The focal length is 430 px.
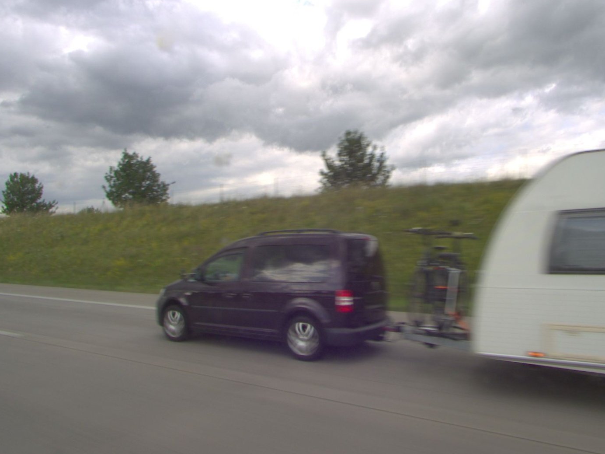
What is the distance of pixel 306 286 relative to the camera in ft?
19.8

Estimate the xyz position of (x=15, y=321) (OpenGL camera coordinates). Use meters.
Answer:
(-6.34, -2.01, -9.79)

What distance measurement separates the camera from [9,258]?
33.7 metres

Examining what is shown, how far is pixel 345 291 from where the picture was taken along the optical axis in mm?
5669

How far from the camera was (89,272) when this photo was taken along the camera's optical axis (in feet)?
86.4

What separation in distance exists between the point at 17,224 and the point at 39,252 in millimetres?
14509

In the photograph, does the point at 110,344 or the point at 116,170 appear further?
the point at 116,170

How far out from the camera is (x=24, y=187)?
60.2 m

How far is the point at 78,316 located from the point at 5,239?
37592mm

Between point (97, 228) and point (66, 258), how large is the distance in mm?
5805

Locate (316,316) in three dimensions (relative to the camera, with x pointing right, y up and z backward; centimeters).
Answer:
(19, -118, -584)

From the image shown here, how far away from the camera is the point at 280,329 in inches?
244

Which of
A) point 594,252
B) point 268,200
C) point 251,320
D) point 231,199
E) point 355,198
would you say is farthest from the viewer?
point 231,199

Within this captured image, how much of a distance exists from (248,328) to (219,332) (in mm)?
660

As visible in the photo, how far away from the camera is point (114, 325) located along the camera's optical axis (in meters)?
9.14

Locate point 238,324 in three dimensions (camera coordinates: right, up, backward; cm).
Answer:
(-98, -146, -667)

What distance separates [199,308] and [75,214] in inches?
1631

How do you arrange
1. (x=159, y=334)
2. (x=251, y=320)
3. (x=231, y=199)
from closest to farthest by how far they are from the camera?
(x=251, y=320) < (x=159, y=334) < (x=231, y=199)

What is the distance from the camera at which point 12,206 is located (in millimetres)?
59950

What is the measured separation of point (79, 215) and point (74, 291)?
2759 centimetres

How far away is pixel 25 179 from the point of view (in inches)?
2367

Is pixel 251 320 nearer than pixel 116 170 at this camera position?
Yes
